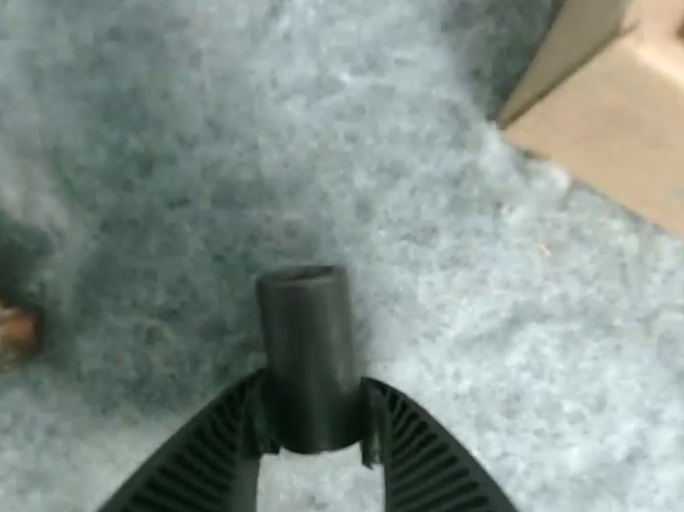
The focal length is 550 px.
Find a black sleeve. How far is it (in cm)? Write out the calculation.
Pixel: (307, 348)
Endpoints: (297, 266), (322, 452)
Size in the image = sqrt((322 - 297)^2 + (452 - 266)^2) = 188 px
True size ≈ 3.7 cm
Distance from the camera = focal length * true size / size in the image = 550 * 3.7 / 188 = 10.8 cm
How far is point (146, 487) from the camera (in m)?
0.09
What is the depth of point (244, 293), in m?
0.12
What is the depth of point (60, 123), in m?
0.12
